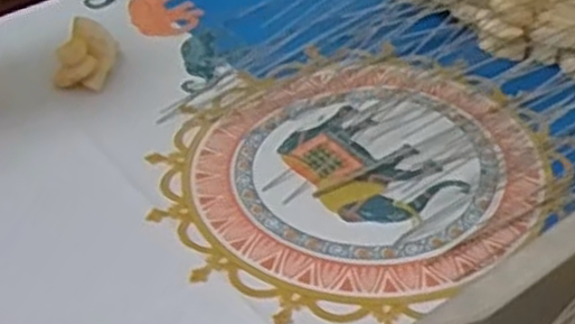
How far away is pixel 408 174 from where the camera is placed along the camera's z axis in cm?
59.0

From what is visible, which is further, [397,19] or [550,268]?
[397,19]

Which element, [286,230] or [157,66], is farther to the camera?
[157,66]

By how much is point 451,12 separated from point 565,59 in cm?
10.5

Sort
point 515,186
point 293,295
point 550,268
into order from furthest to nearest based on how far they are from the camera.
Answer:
point 515,186
point 293,295
point 550,268

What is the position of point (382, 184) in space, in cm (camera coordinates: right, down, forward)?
(6.3, 1.5, 58.6)

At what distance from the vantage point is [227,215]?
562 mm

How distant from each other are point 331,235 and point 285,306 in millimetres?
64

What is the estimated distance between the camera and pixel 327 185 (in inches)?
23.08

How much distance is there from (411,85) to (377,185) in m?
0.113

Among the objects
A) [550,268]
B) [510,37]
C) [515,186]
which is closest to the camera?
[550,268]

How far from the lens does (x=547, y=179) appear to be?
573 mm

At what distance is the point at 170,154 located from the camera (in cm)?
61.0

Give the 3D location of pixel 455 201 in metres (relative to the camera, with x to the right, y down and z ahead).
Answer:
(0.109, 0.026, 0.569)

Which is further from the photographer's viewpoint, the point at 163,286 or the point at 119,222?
the point at 119,222

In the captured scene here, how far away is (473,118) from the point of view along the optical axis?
62.7cm

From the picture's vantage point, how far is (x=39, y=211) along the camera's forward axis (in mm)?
613

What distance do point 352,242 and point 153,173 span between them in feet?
0.485

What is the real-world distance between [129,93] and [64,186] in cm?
8.8

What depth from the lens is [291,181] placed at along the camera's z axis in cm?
58.8

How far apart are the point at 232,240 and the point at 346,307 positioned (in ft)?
0.286

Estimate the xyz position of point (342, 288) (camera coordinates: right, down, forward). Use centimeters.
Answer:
(3.3, 7.5, 51.5)

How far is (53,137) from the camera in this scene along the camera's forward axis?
65.2 cm
